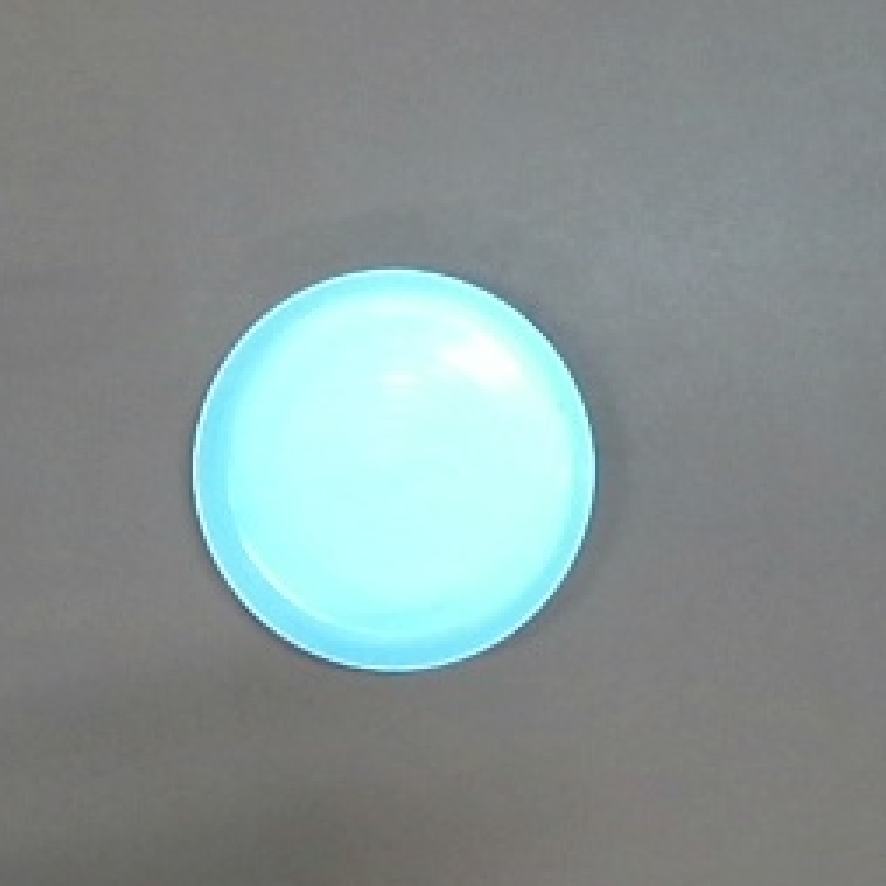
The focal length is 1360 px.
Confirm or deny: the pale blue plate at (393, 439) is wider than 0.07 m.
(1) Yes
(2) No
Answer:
(1) Yes
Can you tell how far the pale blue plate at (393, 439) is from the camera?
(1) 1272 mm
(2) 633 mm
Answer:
(2) 633 mm
